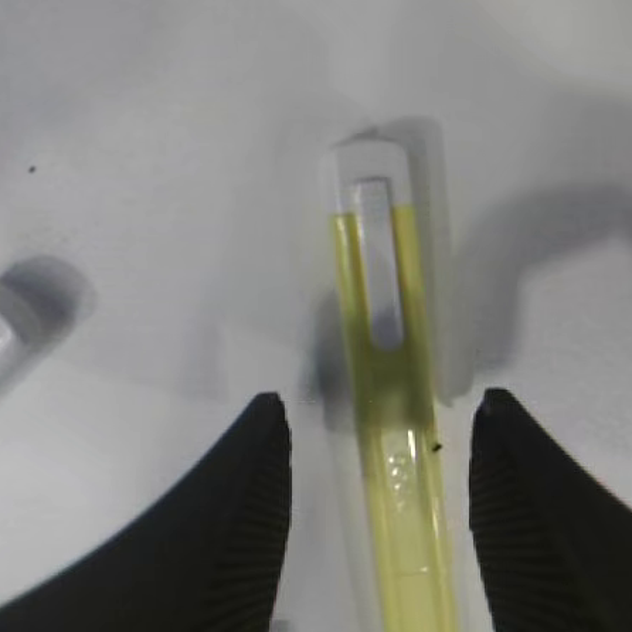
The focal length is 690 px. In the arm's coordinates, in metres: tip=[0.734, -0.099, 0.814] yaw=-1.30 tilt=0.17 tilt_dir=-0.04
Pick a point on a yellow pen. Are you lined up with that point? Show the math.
Yellow pen: at (391, 421)
Spot straight below the gripper: (371, 379)
Error right in the image ≈ 0.005 m
Error up in the image ≈ -0.009 m
Image right, in the arm's axes = (cos(yaw), sin(yaw)) = (cos(-1.30), sin(-1.30)) = (0.267, -0.964)
Image up, in the arm's axes = (-sin(yaw), cos(yaw)) = (0.964, 0.267)
Move = error right * image right + error up * image up = 0.005 * (0.267, -0.964) + (-0.009) * (0.964, 0.267) = (-0.007, -0.007) m
Target = tip + move = (0.734, -0.099) + (-0.007, -0.007) = (0.727, -0.106) m
Length of the move = sqrt((-0.007)^2 + (-0.007)^2) = 0.010 m
Lined up (within 0.02 m)? 0.010 < 0.02, so yes
